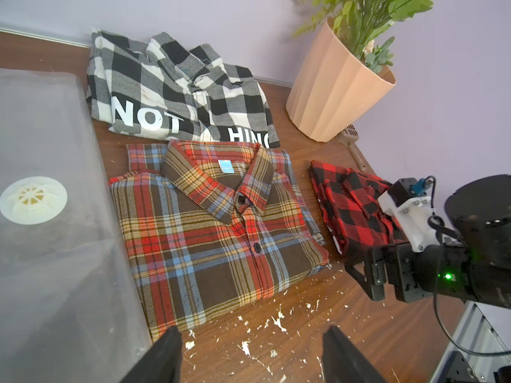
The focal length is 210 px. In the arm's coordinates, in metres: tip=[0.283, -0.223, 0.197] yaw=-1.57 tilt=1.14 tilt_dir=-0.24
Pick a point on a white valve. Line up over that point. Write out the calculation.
White valve: pixel (32, 200)
Spot straight below the gripper: (173, 348)
Error right in the image ≈ -0.172 m
Error up in the image ≈ 0.123 m
Image right, in the arm's axes = (cos(yaw), sin(yaw)) = (cos(-1.57), sin(-1.57)) = (0.001, -1.000)
Image up, in the arm's axes = (-sin(yaw), cos(yaw)) = (1.000, 0.001)
Move = error right × image right + error up × image up = -0.172 × (0.001, -1.000) + 0.123 × (1.000, 0.001) = (0.123, 0.172) m
Goal = tip + move = (0.283, -0.223) + (0.123, 0.172) = (0.406, -0.051) m
Length of the move = √(0.123² + 0.172²) = 0.211 m
Lined up before the move (within 0.02 m)? 0.211 ≥ 0.02, so no
